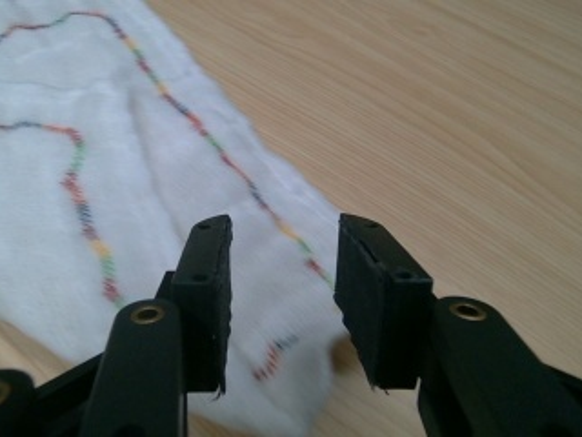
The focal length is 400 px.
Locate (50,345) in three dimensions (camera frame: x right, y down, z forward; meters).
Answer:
(-0.090, 0.047, 0.139)

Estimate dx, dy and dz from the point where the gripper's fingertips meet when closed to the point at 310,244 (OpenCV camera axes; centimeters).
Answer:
(1.1, 0.5, 6.8)

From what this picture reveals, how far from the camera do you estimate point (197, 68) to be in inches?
8.74

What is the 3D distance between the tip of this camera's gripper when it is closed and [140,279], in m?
0.077

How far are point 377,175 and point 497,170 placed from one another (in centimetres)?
7.0

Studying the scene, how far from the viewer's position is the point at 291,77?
234mm

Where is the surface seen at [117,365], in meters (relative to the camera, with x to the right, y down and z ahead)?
(-0.025, 0.021, 0.055)

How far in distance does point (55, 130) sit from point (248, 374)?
0.479 ft

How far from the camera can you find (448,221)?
0.202m

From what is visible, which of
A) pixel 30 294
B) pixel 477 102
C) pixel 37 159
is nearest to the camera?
pixel 30 294

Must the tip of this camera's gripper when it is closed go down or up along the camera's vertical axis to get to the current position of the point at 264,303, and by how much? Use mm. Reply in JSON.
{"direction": "down", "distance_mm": 29}

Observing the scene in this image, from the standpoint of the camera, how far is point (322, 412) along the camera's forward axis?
0.148m

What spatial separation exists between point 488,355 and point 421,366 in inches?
0.73

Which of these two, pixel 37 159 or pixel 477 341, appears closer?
pixel 477 341

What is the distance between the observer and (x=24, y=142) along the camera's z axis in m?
0.177

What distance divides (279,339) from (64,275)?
0.091 metres

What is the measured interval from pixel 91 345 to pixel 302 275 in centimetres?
8.8

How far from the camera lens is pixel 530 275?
0.639 ft

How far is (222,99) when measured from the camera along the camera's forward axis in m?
0.214

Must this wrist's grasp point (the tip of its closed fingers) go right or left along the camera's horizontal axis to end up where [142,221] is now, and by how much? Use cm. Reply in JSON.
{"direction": "left", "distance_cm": 6.4}

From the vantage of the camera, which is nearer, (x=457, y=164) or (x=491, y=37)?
(x=457, y=164)

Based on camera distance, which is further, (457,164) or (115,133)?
(457,164)

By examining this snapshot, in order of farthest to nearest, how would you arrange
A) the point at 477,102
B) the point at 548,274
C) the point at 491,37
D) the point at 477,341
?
the point at 491,37 > the point at 477,102 > the point at 548,274 > the point at 477,341

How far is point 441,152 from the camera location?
225mm

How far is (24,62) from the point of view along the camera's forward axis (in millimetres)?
201

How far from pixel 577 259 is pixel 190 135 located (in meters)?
0.200

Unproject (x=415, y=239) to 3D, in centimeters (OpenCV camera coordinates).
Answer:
(5.8, 1.0, 19.3)
